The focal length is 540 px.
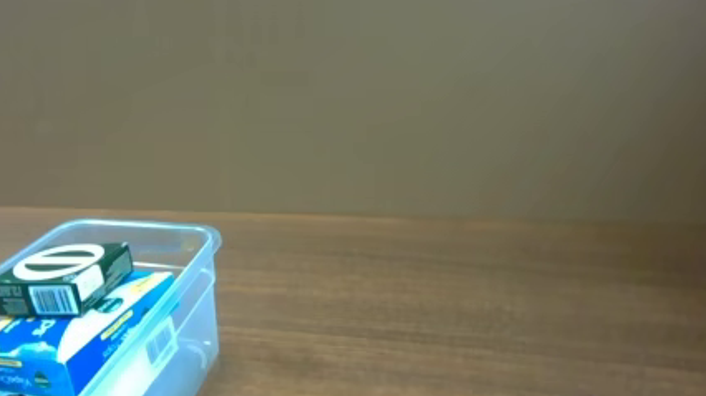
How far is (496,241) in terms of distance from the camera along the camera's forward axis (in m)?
0.582

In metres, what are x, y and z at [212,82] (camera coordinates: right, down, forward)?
(-0.159, -0.131, 0.605)

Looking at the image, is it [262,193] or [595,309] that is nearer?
[595,309]

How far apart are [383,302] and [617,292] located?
20.6 centimetres

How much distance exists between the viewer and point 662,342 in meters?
0.422

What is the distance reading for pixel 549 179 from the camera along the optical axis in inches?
24.53

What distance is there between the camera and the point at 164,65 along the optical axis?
60.0cm

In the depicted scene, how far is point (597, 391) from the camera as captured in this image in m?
0.371

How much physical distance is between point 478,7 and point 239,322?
38.3cm

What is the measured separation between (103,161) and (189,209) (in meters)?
0.123

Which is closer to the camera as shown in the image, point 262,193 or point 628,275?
point 628,275

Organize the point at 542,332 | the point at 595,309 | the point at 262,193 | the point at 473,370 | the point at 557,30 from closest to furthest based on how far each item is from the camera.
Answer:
the point at 473,370 < the point at 542,332 < the point at 595,309 < the point at 557,30 < the point at 262,193

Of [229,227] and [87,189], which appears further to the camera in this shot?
[87,189]

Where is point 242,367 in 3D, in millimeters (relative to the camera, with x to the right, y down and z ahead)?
(-83, 127, 391)

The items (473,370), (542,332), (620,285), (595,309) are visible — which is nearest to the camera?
(473,370)

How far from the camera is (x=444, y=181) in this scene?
2.077 feet

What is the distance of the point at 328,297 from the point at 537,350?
0.579 ft

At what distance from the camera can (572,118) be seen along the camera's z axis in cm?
59.3

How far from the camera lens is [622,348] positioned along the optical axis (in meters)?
0.415

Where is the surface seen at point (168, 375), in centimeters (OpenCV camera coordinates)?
(-11.5, 11.0, 32.1)

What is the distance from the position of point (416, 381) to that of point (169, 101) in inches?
16.86

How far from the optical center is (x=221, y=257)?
1.800 feet

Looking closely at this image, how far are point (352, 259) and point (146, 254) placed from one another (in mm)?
218
